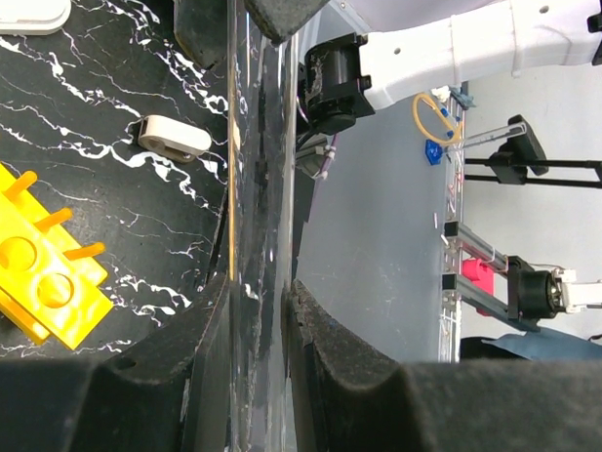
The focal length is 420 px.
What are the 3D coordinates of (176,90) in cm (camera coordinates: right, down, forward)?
(-13.5, -14.6, 44.5)

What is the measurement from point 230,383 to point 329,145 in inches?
20.66

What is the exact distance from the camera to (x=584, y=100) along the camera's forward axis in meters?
2.325

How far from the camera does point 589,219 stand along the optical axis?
211.3 centimetres

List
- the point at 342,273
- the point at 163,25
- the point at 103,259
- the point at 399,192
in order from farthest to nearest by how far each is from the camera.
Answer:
the point at 399,192, the point at 342,273, the point at 163,25, the point at 103,259

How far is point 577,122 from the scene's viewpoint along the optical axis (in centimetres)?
229.8

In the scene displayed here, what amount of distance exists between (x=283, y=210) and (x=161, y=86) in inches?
14.72

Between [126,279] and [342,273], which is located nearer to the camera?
[126,279]

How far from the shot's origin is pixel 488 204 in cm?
230.7

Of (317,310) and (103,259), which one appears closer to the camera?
(317,310)

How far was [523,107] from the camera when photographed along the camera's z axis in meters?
2.433

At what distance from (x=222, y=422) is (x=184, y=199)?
13.68 inches

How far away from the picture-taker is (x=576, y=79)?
237.9cm

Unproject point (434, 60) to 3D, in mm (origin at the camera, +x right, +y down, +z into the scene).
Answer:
(123, -154, 403)

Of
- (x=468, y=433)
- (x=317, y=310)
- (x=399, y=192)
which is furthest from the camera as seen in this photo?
(x=399, y=192)

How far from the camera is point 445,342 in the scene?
0.801 m

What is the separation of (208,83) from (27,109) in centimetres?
20.0

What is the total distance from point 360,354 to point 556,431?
0.165 ft

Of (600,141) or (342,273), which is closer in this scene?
(342,273)

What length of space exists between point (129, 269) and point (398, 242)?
1.563 ft

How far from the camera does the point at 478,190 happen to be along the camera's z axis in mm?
2352

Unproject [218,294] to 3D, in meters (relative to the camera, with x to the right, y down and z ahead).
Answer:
(-0.024, 0.019, 0.118)

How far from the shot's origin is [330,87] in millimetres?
441
